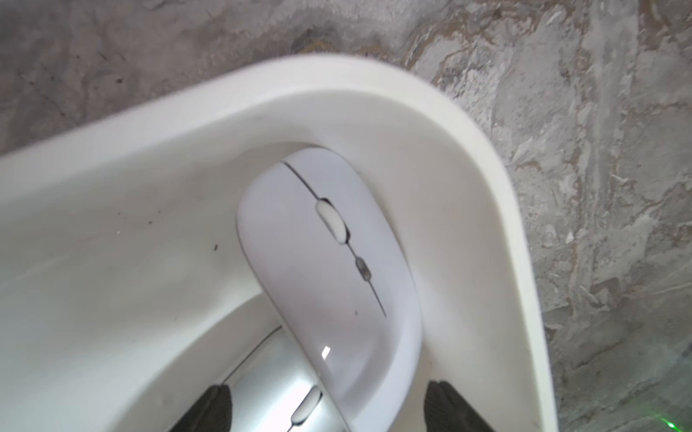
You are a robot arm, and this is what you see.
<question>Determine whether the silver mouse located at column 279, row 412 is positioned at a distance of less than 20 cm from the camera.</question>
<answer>yes</answer>
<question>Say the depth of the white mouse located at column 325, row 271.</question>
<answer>9.9 cm</answer>
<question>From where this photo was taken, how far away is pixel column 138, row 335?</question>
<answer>10.7 cm</answer>
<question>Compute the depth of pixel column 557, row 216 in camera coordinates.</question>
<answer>17.3 cm</answer>
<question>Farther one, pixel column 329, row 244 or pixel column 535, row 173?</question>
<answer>pixel column 535, row 173</answer>
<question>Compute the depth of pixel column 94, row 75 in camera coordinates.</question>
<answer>9.0 cm</answer>
